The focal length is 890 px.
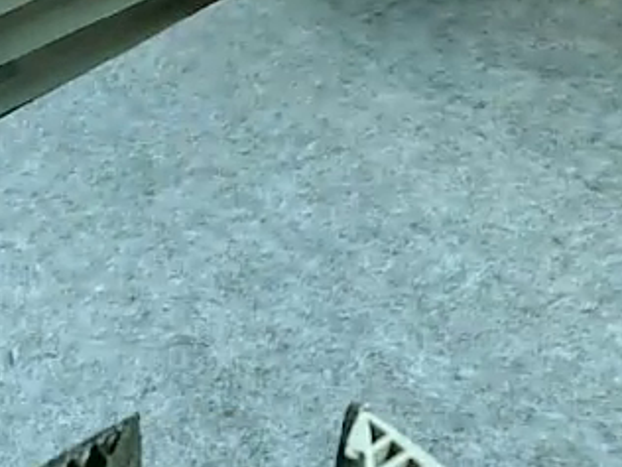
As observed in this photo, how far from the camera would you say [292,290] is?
0.290 metres

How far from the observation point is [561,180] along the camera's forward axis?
30.7cm

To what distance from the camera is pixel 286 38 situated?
42.9 cm

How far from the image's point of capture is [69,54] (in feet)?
1.812

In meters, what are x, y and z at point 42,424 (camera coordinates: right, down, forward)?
(-0.083, 0.059, 0.265)

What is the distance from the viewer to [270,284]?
0.294 meters

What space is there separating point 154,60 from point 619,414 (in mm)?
293

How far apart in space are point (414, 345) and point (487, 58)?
161 mm

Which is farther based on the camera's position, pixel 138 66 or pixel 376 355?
pixel 138 66

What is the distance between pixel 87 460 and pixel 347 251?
18.3 cm

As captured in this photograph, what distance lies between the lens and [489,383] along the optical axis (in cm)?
24.5

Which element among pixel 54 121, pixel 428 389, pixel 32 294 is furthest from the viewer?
pixel 54 121

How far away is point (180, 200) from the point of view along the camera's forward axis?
34.3 cm

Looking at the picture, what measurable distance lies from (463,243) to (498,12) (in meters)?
0.154

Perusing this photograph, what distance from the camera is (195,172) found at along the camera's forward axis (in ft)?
1.170

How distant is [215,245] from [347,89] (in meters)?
0.102

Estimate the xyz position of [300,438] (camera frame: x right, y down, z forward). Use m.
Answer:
(-0.003, 0.056, 0.243)

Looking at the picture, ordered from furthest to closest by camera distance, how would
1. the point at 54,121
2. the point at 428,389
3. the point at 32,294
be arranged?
1. the point at 54,121
2. the point at 32,294
3. the point at 428,389

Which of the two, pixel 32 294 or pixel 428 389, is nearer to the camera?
pixel 428 389

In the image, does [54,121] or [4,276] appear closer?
[4,276]

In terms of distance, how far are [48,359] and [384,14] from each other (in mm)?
231

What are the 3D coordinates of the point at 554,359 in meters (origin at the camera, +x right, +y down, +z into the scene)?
(0.064, 0.034, 0.247)

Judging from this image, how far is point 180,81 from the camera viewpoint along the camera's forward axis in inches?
16.51
